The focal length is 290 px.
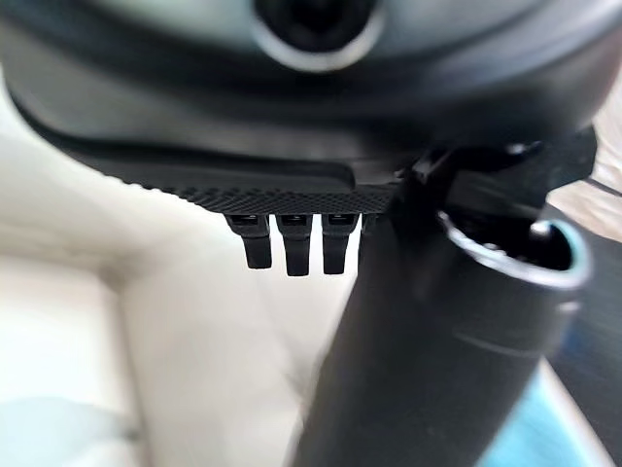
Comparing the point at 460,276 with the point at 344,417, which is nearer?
the point at 460,276

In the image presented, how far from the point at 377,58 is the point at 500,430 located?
0.081m

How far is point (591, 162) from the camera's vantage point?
0.207ft

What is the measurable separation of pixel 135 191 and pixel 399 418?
1.022 feet

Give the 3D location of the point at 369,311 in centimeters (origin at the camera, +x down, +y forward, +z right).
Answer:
(1.5, 6.8, 1.0)

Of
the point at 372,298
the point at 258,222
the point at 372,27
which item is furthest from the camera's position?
the point at 258,222

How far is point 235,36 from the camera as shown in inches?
1.73

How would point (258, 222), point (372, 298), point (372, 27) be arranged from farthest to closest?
point (258, 222) > point (372, 298) > point (372, 27)

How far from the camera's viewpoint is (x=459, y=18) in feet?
0.141

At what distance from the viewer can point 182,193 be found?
0.236 feet

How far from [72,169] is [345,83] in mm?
285

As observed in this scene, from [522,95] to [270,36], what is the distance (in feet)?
0.138

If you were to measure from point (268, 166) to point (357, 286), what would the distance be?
0.035m

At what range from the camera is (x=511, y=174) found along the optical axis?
0.186 ft

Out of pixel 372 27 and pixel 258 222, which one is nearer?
pixel 372 27

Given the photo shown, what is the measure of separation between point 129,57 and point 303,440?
101mm

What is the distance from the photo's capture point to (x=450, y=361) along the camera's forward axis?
6.0 centimetres

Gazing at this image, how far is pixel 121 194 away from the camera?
0.279 m

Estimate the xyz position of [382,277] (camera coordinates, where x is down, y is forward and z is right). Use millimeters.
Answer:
(7, 65, 13)

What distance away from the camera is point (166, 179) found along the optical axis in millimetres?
64

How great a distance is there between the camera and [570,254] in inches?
2.28

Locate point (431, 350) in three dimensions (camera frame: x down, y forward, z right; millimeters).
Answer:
(22, 61, 22)

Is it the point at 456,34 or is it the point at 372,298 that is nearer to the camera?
the point at 456,34
